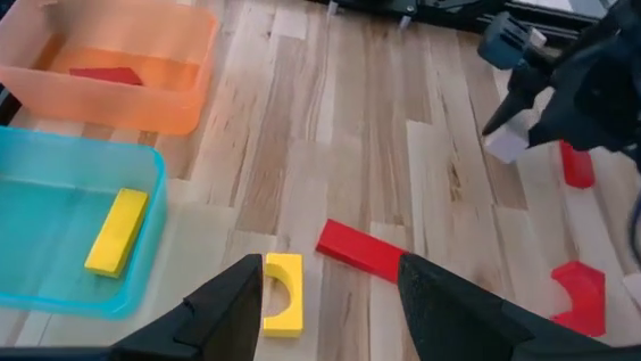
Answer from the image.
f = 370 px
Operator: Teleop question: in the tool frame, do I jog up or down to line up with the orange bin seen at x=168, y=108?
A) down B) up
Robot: B)
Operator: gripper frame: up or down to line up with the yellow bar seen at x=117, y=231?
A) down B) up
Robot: A)
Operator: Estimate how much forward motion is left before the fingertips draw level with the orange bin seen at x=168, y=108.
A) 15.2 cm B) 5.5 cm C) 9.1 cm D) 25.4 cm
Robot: D)
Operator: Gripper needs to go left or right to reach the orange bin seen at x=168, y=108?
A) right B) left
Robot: B)
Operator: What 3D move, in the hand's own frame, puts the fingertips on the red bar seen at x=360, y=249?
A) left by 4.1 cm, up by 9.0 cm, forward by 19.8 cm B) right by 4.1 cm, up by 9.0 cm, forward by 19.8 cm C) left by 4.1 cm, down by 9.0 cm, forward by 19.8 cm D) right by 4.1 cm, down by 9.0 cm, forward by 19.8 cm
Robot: D)
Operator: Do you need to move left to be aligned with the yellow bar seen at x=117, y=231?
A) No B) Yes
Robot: B)
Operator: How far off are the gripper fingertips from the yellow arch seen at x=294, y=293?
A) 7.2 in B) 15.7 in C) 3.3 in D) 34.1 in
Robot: A)
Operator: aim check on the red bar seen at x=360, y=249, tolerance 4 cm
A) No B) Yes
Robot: A)
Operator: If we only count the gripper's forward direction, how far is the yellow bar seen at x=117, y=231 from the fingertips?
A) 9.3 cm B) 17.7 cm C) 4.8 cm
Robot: B)
